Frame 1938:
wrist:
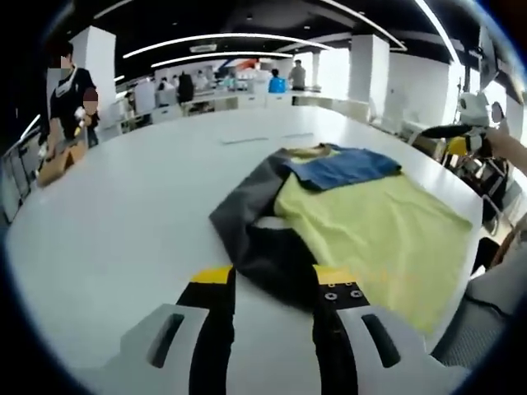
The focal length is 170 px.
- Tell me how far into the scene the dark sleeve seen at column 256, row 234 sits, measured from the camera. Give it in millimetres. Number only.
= 184
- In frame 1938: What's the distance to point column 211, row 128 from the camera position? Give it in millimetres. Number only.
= 601
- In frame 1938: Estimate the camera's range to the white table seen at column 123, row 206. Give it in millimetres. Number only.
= 242
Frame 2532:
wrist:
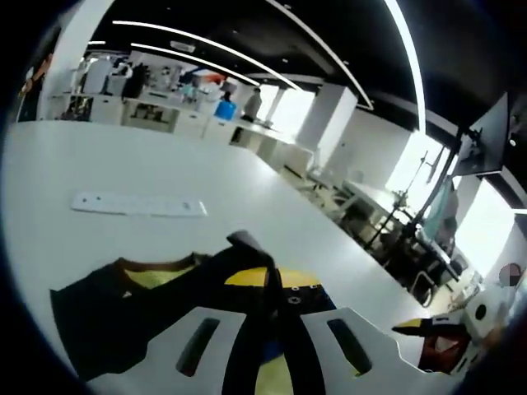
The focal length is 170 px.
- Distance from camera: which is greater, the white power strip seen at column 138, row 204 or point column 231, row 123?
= point column 231, row 123
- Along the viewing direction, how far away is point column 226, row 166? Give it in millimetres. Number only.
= 623
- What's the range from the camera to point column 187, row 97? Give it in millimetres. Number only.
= 4653
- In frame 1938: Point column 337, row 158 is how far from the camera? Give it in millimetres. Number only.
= 366
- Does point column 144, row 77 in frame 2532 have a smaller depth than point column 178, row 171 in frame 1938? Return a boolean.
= false
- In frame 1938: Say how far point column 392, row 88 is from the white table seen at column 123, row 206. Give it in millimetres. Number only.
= 5114
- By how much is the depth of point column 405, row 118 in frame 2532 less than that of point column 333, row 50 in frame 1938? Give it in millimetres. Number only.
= 748
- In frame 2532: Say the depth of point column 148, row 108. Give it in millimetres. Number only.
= 3251
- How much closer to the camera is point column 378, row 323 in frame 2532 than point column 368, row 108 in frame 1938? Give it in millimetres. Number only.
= 2563
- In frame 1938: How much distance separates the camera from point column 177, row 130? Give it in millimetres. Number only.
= 617
